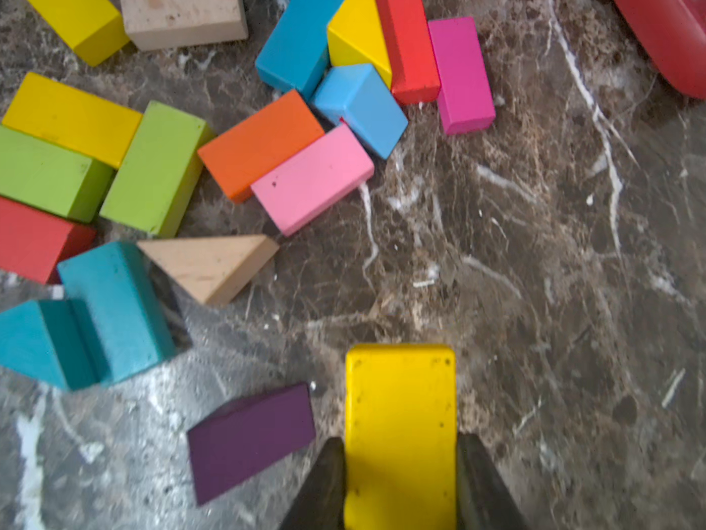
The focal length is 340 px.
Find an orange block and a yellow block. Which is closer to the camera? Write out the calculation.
Orange block: pixel (281, 130), depth ≈ 18.2 cm
Yellow block: pixel (399, 410), depth ≈ 8.6 cm
Compare the depths: 8.6 < 18.2
Closer to the camera: yellow block
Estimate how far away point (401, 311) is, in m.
0.194
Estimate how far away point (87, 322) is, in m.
0.160
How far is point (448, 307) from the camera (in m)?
0.198
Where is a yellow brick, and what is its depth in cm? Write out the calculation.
Position in the image: (59, 113)
Opposite edges: (14, 97), (130, 141)
Size in the image = sqrt((130 - 14)^2 + (141 - 97)^2) = 124 px
Physical size ≈ 5.9 cm
Depth = focal length * physical size / size in the image = 340 * 5.9 / 124 = 16.2 cm
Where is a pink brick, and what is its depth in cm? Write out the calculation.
Position in the image: (331, 166)
Opposite edges: (267, 212), (361, 146)
Size in the image = sqrt((361 - 267)^2 + (212 - 146)^2) = 115 px
Physical size ≈ 6.0 cm
Depth = focal length * physical size / size in the image = 340 * 6.0 / 115 = 17.7 cm
